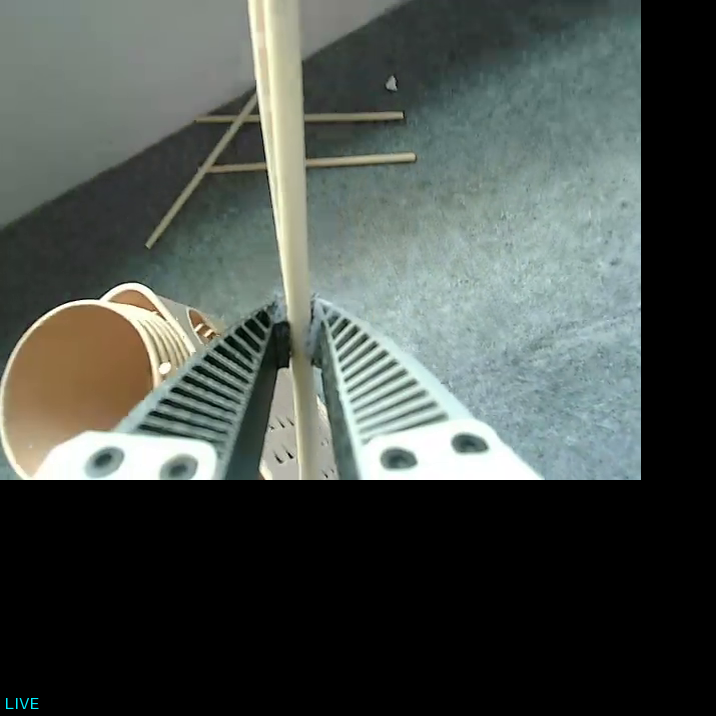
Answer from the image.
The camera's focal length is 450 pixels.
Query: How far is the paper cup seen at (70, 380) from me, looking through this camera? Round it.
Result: 8 in.
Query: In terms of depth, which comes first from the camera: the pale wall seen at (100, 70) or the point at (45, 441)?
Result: The point at (45, 441).
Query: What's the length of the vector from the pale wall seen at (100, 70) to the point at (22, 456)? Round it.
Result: 11 in.
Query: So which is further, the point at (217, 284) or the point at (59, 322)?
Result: The point at (217, 284).
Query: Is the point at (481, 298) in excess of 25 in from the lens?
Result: No.
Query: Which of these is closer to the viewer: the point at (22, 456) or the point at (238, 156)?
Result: The point at (22, 456).
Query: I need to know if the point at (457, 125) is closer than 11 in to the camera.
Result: No.
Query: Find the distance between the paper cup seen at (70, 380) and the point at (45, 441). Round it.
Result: 1 in.
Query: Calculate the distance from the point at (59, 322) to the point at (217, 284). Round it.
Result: 7 in.
